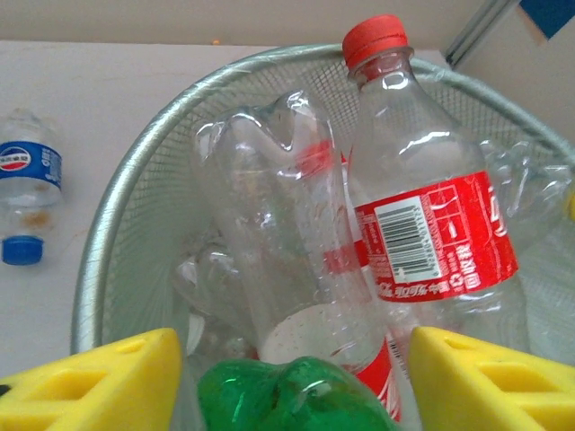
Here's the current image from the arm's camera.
Q1. What advance is still needed to bring the fingertips level with the blue-capped bottle at [30, 163]?
Options: 250mm | 168mm
A1. 250mm

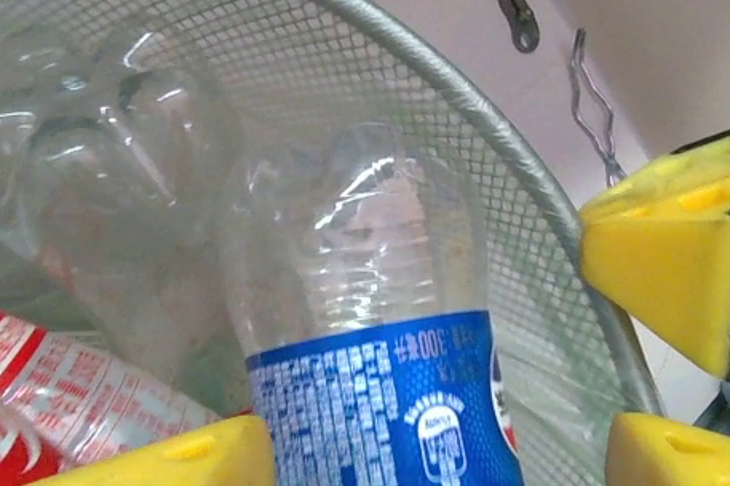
Q2. What advance is still needed to bring the fingertips level with the bottle at [352, 245]?
Options: 107mm | 209mm | 54mm
A2. 54mm

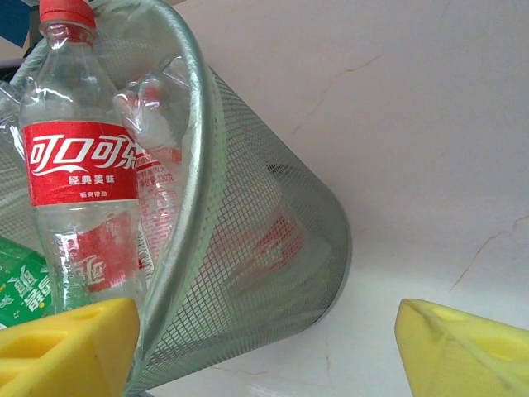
Q3. What advance is still needed to bring the fingertips level with the green bottle at [25, 280]?
Options: 97mm | 36mm | 22mm | 60mm
A3. 97mm

